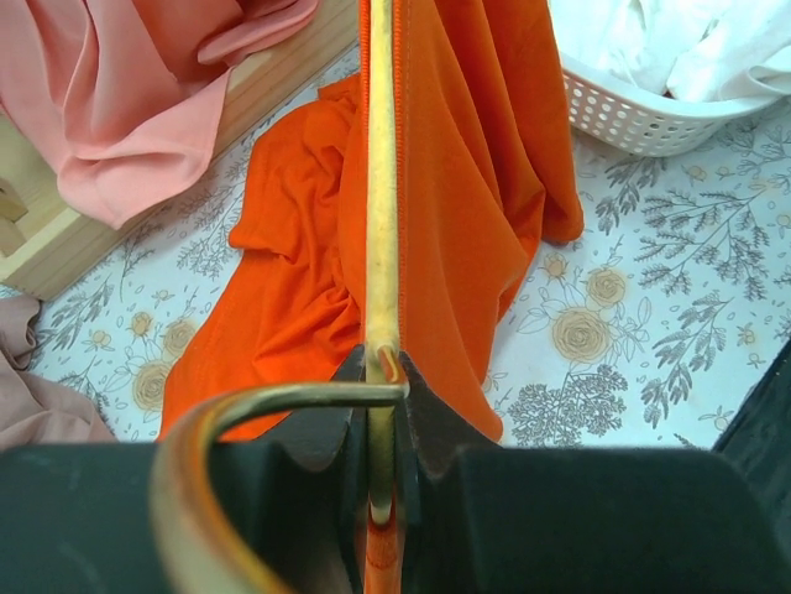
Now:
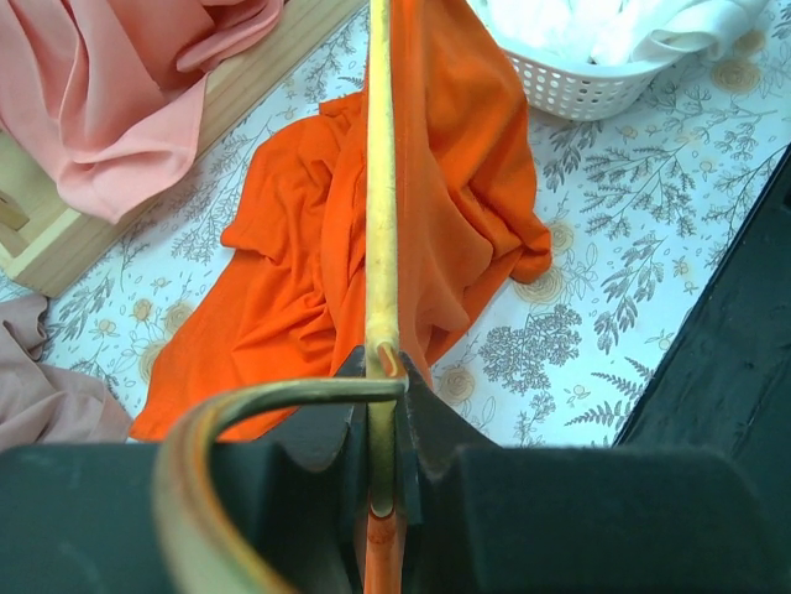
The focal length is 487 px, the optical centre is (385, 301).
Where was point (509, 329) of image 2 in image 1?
[545, 388]
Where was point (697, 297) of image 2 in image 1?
[763, 372]
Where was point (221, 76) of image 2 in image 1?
[246, 72]
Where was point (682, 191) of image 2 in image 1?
[754, 247]
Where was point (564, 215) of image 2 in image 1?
[616, 263]
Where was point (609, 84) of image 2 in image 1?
[687, 122]
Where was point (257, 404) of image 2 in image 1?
on the gripper
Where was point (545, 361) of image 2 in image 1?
[583, 429]
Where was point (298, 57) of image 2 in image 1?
[332, 55]
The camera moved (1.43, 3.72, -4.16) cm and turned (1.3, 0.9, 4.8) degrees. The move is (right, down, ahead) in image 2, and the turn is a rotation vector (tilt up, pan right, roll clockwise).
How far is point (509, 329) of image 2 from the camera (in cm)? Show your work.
In image 1: (545, 388)
Lens distortion: small
With the camera's turn undone = (545, 388) rotated by (-1.3, -0.9, -4.8) degrees = (544, 386)
Parallax in y = 386 − 329 = 57 px
Pixels from centre = 386 − 301 = 85 px
Depth = (focal length × move down − pixels from centre × move ahead) ÷ parallax = (487 × 3.72 − 85 × (-4.16)) ÷ 57 = (1811.64 − (-353.6)) ÷ 57 = 2165.24 ÷ 57 = 38.0 cm
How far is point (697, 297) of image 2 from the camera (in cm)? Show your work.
In image 1: (763, 372)
Lens distortion: small
With the camera's turn undone = (763, 372) rotated by (-1.3, -0.9, -4.8) degrees = (757, 351)
Parallax in x = 757 − 697 = 60 px
Pixels from centre = 757 − 385 = 372 px
Depth = (focal length × move right − pixels from centre × move ahead) ÷ parallax = (487 × 1.43 − 372 × (-4.16)) ÷ 60 = (696.41 − (-1547.52)) ÷ 60 = 2243.93 ÷ 60 = 37.4 cm
